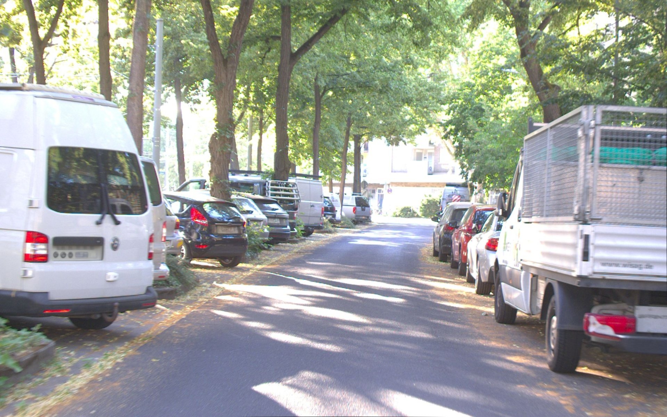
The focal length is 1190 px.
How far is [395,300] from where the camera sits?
1778cm

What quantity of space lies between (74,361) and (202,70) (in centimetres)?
3182

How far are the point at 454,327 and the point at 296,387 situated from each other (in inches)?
203

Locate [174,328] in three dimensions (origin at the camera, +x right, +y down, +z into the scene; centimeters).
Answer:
(-177, 139, 1343)

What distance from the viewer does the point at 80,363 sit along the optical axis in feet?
33.8

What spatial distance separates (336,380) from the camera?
9.78 metres

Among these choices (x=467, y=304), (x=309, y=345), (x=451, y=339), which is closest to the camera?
(x=309, y=345)

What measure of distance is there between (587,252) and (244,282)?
12108 mm

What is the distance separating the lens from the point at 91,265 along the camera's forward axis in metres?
11.4

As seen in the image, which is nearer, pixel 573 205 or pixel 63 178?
pixel 573 205

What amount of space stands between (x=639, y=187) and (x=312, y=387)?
13.8 ft

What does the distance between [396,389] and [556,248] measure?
90.2 inches

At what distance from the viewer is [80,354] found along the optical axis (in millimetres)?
10868

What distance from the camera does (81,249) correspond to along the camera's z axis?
11.3m

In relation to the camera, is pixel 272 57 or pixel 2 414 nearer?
pixel 2 414

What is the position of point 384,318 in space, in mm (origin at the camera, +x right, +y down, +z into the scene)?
(671, 1435, 15050)

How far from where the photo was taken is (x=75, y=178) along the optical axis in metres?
11.5

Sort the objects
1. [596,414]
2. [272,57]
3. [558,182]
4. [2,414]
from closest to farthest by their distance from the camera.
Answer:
[2,414], [596,414], [558,182], [272,57]

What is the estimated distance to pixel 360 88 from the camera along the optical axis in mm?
50582

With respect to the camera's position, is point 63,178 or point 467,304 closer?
point 63,178

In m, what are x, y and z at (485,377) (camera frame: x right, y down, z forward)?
(1.32, 1.46, 10.15)

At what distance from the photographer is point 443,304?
1738cm

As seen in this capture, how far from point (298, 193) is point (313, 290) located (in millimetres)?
16876
